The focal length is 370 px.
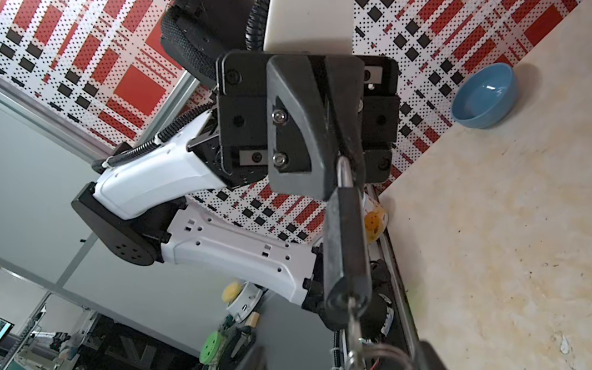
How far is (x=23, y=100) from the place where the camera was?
74.4cm

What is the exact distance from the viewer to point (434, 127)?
75.1 cm

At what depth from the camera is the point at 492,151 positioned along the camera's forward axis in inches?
21.89

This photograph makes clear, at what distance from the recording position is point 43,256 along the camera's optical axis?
960mm

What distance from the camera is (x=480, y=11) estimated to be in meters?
0.635

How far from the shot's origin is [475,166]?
0.576 meters

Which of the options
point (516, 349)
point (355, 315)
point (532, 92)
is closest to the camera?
point (355, 315)

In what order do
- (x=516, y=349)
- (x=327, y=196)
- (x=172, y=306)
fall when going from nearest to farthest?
(x=327, y=196)
(x=516, y=349)
(x=172, y=306)

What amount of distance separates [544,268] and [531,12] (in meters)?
0.475

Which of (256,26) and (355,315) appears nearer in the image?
(355,315)

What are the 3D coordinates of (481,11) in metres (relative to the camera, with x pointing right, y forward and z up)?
(0.343, 0.633, 0.298)

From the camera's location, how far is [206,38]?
25.3 centimetres

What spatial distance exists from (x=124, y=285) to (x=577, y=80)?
1053mm

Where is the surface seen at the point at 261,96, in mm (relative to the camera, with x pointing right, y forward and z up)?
(-17, 199, 44)

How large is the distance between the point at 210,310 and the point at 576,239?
88.3 centimetres

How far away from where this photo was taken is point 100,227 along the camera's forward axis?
0.467 m

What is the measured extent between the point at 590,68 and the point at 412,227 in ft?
1.127

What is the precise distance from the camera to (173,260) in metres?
0.506

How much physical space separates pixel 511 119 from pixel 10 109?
0.883m

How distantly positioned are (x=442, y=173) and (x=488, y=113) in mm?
126

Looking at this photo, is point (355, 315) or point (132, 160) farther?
point (132, 160)

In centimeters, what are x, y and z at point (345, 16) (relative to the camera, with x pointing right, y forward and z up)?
(2.7, 19.2, 8.4)

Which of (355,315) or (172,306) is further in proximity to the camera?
(172,306)
